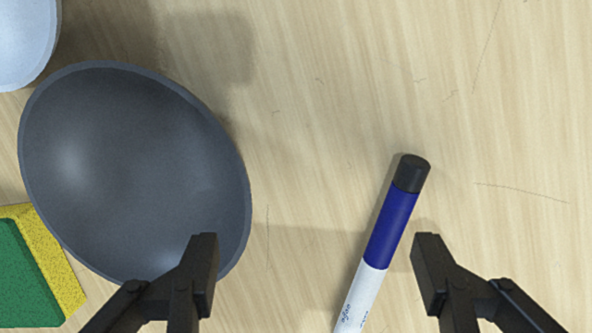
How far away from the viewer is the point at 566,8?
147 millimetres

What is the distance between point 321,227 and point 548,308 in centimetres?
11.0

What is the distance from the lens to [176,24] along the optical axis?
183 millimetres

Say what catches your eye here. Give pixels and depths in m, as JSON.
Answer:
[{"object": "marker", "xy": [383, 241], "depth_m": 0.186}, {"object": "bowl", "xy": [131, 170], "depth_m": 0.215}]

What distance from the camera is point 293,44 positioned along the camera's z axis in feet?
0.57

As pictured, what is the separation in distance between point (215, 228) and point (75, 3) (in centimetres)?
12.2

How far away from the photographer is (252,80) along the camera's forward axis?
0.18 metres

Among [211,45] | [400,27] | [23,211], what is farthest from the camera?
[23,211]

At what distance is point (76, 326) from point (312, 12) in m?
0.26

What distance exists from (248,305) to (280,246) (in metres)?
0.05

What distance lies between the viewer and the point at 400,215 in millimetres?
179

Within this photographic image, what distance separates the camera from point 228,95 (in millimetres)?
191

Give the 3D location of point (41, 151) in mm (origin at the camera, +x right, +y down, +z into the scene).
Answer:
(-123, -7, 203)

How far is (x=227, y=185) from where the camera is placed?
20.1cm

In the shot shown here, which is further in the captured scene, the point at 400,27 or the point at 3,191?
the point at 3,191

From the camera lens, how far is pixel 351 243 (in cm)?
20.6

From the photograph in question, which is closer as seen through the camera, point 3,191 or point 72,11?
point 72,11

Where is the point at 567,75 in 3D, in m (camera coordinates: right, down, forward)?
(0.100, -0.034, 0.155)
